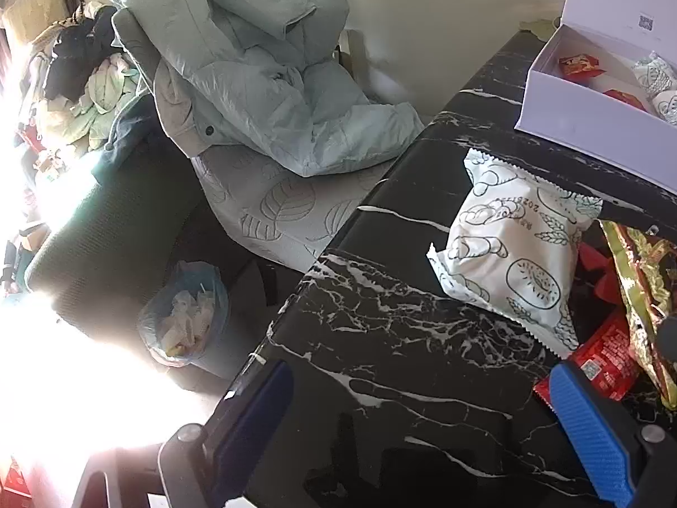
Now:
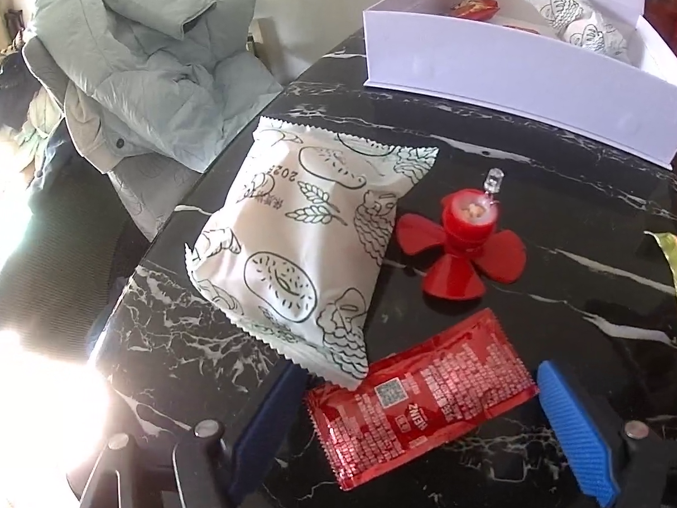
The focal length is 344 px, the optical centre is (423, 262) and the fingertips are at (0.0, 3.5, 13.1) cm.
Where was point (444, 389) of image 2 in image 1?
[618, 359]
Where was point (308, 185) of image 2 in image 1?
[548, 216]
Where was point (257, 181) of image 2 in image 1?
[509, 206]
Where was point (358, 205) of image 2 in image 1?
[572, 235]
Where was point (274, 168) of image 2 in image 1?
[522, 199]
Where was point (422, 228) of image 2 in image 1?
[592, 254]
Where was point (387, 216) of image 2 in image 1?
[578, 243]
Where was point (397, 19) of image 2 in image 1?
[550, 83]
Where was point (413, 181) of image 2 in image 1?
[592, 221]
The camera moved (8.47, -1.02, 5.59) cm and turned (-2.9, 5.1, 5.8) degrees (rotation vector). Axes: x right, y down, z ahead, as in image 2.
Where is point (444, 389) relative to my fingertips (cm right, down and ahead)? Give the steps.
Same point in image 1: (618, 359)
Lens distortion: too large to triangulate
Estimated depth ~ 11.2 cm
Right of the camera ~ 0.7 cm
Down from the camera ~ 4.4 cm
From the fingertips = (right, down, depth) - fingertips = (0.7, 4.4, 11.2) - (0.0, 3.5, 13.1) = (0.7, 0.9, -1.9) cm
Between the fingers? yes
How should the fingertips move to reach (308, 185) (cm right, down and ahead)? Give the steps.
Same point in image 1: (548, 216)
Lens distortion: too large to triangulate
Estimated depth ~ 11.2 cm
Right of the camera ~ -4.0 cm
Down from the camera ~ -2.7 cm
From the fingertips = (right, down, depth) - fingertips = (-4.0, -2.7, 11.2) - (0.0, 3.5, 13.1) = (-4.0, -6.2, -1.9) cm
Between the fingers? no
